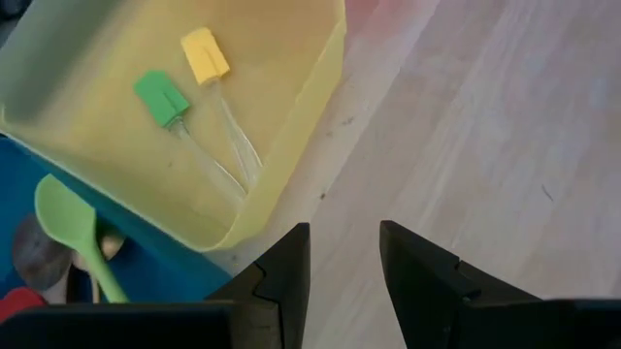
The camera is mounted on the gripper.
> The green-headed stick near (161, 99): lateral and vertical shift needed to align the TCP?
0.148 metres left; 0.025 metres up.
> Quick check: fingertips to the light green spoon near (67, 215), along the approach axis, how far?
0.120 metres.
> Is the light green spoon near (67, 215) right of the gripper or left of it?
Left.
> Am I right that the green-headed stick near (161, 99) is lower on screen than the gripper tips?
No.
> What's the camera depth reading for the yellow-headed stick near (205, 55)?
0.284 metres.
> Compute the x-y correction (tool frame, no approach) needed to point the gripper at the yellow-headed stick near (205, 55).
0.109 metres left; 0.063 metres up.
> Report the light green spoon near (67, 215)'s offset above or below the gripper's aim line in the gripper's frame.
0.055 metres down.
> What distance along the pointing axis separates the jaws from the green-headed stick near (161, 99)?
0.193 metres.
